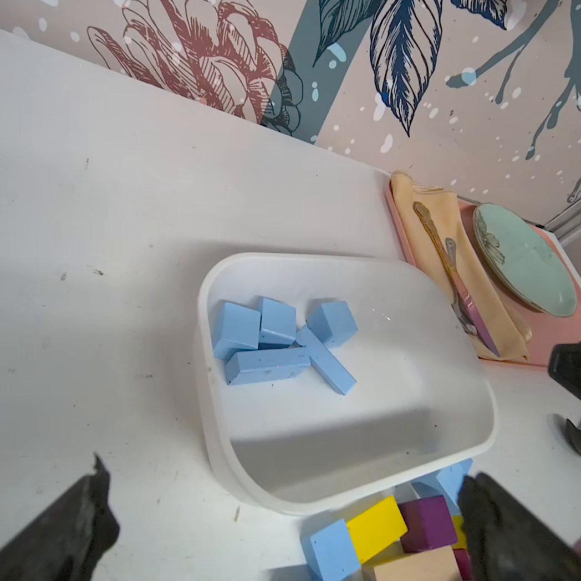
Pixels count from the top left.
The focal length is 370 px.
To keep away from the white tray located at <304, 449>, should the gripper head left or head right?
=> Left.
Assess: does a 30 cm forward motion of the gripper leave the fingertips short of the white tray located at <304, 449>? Reply YES or NO.
=> NO.
